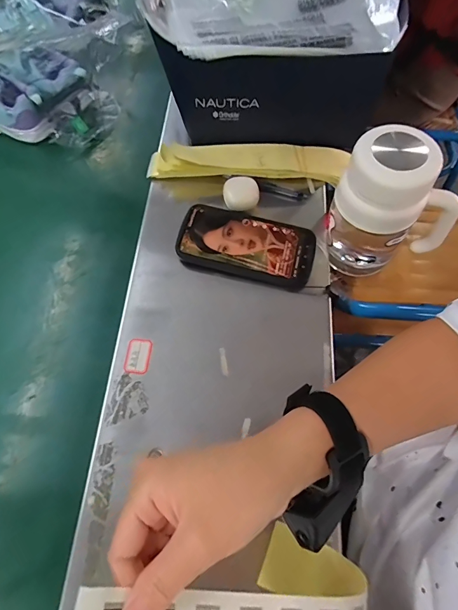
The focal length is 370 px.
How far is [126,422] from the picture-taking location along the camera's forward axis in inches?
14.71

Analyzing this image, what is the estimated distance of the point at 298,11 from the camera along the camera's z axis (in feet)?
1.617

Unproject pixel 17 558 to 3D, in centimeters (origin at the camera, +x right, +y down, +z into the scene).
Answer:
(-20.6, 24.6, 36.0)

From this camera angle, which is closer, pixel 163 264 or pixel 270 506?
pixel 270 506

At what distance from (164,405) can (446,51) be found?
0.776 meters

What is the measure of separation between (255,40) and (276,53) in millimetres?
91

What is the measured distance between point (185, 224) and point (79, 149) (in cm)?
23.1

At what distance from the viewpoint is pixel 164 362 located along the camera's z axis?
0.401 meters

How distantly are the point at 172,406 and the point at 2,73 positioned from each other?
52.2cm

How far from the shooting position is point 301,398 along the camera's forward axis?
267 mm

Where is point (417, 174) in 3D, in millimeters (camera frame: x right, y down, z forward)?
(187, -130, 363)

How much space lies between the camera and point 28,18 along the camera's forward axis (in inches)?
22.58

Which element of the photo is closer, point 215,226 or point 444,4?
point 215,226

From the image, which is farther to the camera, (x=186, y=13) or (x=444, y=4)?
(x=444, y=4)

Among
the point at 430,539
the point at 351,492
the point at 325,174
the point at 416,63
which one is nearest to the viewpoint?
the point at 351,492

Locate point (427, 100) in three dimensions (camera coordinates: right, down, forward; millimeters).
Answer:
(408, -421, 742)

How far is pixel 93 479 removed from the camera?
1.164 feet

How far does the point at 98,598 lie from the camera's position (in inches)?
7.80

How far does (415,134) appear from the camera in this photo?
37.1cm

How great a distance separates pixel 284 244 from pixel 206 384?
0.627 feet

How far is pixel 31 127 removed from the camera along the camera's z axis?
51.8 cm

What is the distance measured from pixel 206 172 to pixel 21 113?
0.919 feet

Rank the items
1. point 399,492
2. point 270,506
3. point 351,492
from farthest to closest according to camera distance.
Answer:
point 399,492 > point 351,492 > point 270,506
